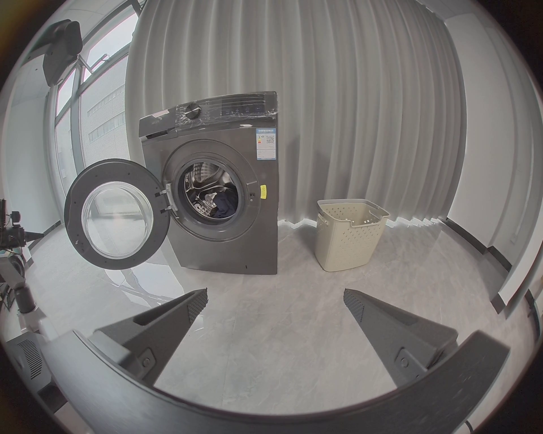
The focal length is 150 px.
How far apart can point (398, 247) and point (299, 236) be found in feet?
2.673

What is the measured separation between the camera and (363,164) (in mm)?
1027

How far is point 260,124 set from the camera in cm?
44.4

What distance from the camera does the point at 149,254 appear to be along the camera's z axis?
1.747 ft

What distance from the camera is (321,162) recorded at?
105.9cm

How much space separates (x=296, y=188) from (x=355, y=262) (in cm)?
67.2

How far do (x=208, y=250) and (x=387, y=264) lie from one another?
1105 millimetres

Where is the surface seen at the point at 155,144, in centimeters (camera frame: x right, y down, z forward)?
(-48.2, -29.6, 47.1)

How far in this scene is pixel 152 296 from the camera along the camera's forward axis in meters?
0.595

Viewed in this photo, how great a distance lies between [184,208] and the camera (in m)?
0.617

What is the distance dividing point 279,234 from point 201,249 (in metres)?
0.619

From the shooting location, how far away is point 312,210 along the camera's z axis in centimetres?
124.5

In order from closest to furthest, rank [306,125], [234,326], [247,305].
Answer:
[234,326], [247,305], [306,125]

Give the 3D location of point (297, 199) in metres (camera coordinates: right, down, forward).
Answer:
(0.204, -0.135, 1.161)

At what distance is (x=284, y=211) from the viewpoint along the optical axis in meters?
1.228

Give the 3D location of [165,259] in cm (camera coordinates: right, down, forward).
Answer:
(-74.2, 30.2, 86.5)

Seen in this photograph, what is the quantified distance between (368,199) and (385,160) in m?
0.370

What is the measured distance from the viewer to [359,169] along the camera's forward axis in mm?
1043

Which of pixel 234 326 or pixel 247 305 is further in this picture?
pixel 247 305

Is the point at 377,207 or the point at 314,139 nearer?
the point at 377,207

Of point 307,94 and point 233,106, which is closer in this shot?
point 233,106

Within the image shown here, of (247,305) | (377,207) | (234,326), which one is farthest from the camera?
(377,207)

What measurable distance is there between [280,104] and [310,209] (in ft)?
2.769
